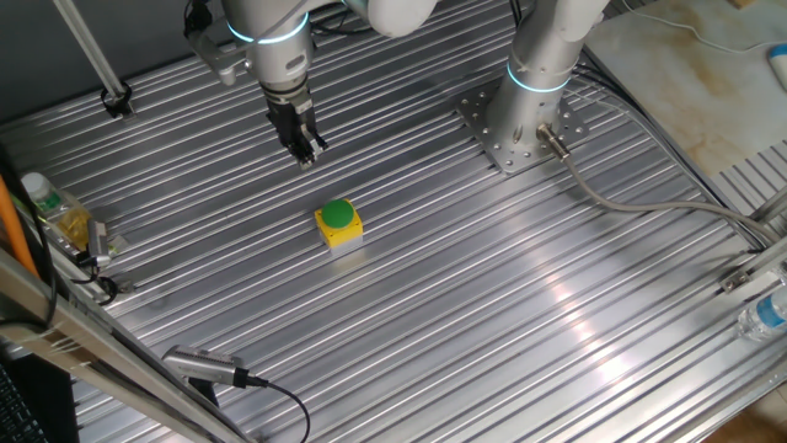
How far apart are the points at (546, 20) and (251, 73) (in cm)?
50.7
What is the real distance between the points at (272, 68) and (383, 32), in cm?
16.4
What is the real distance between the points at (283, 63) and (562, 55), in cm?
53.1
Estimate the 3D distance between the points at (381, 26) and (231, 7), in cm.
17.5
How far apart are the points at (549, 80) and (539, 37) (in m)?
0.10
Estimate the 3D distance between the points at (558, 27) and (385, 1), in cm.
44.5
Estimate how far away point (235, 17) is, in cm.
66.3
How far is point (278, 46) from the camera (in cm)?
69.7
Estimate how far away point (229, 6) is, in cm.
65.2
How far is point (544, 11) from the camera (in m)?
0.94
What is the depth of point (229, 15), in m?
0.67
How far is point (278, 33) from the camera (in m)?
0.68
